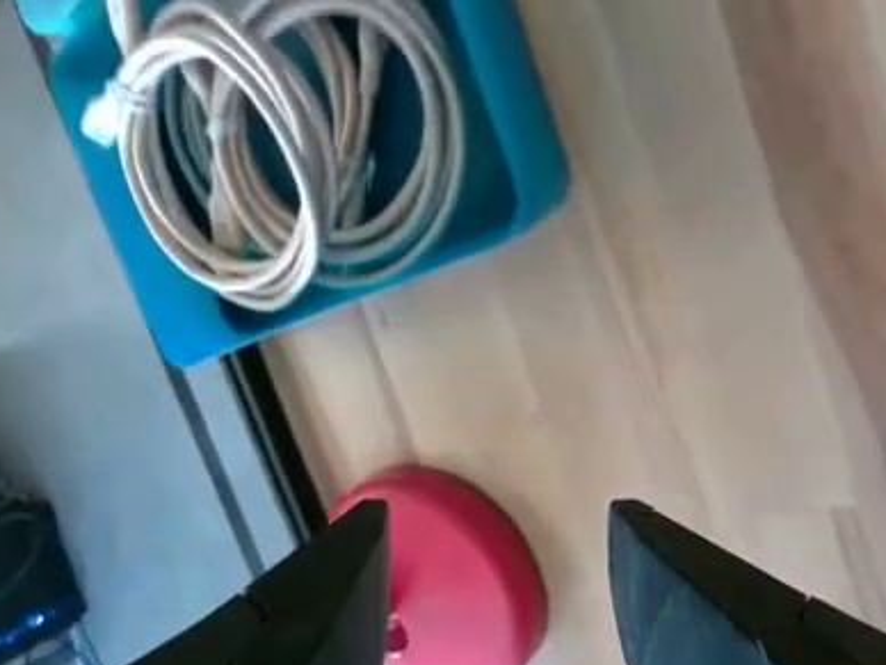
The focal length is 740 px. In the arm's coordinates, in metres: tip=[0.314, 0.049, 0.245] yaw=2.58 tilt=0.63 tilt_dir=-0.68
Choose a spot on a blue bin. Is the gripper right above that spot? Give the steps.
Blue bin: at (517, 174)
Going straight down, the gripper lands at: (822, 330)
Error right in the picture ≈ -0.100 m
Error up in the picture ≈ 0.060 m
Picture right, in the arm's axes = (cos(yaw), sin(yaw)) = (cos(2.58), sin(2.58)) = (-0.846, 0.533)
Picture up, in the arm's axes = (-sin(yaw), cos(yaw)) = (-0.533, -0.846)
Move = error right × picture right + error up × picture up = -0.100 × (-0.846, 0.533) + 0.060 × (-0.533, -0.846) = (0.053, -0.104) m
Goal = tip + move = (0.314, 0.049) + (0.053, -0.104) = (0.367, -0.055) m
Length of the move = √(0.053² + (-0.104)²) = 0.117 m
Lined up (within 0.02 m)? 0.117 ≥ 0.02, so no
